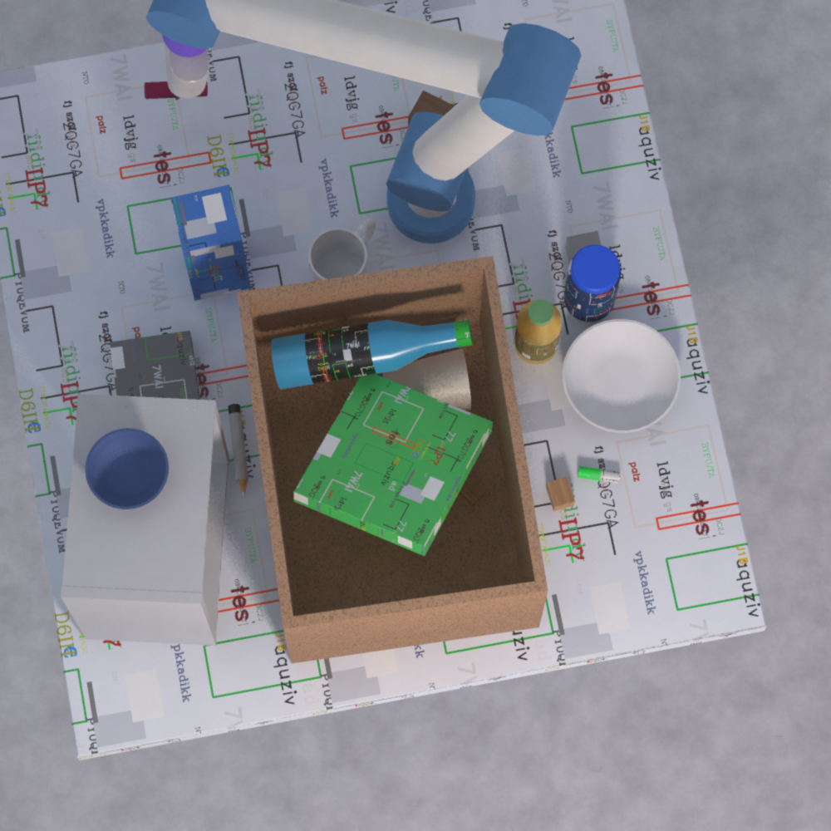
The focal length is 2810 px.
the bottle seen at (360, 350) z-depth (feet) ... 10.7
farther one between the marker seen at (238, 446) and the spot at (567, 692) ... spot at (567, 692)
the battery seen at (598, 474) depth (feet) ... 11.2
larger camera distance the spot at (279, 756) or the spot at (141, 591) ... spot at (279, 756)
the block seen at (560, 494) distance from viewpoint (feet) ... 11.1
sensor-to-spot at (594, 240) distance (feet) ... 11.4
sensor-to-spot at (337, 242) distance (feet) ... 11.4
